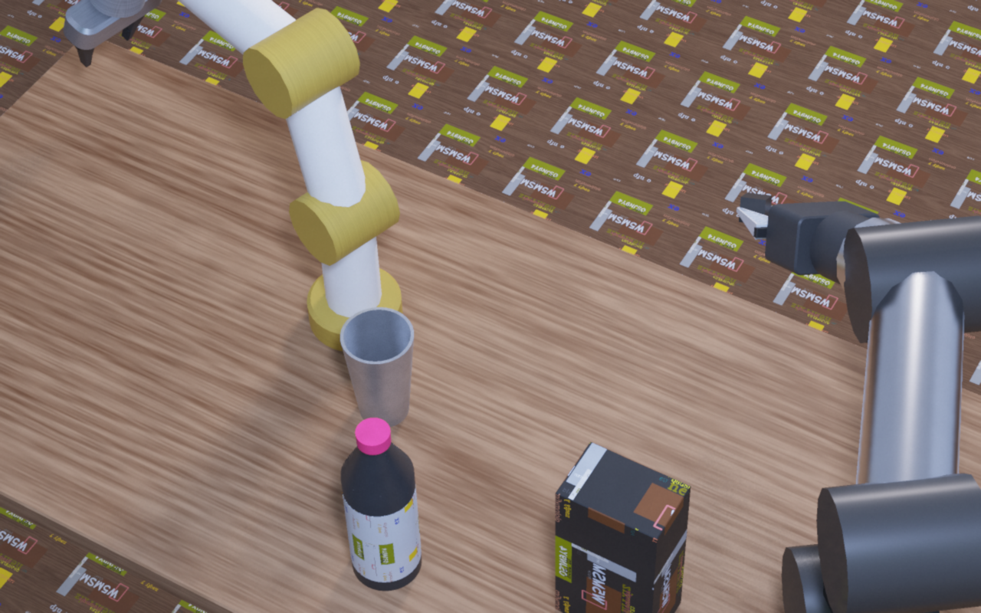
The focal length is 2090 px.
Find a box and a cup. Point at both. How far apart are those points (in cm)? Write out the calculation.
Box: pixel (619, 536), depth ≈ 175.4 cm
Cup: pixel (379, 362), depth ≈ 194.5 cm
Offset in the image plane ≈ 25.4 cm
Depth offset = 194.5 - 175.4 = 19.1 cm
Distance = sqrt(offset in the image plane^2 + depth offset^2) = sqrt(25.4^2 + 19.1^2) = 31.8 cm
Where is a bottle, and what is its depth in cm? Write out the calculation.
Position in the image: (381, 509)
Edge pixels: (344, 507), (416, 501)
Size in the image = sqrt((416 - 344)^2 + (507 - 501)^2) = 72 px
True size ≈ 6.3 cm
Distance from the camera = focal length * true size / size in the image = 2090 * 6.3 / 72 = 182.9 cm
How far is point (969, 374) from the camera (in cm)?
326.1
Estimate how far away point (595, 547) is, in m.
1.786
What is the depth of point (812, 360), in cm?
207.9
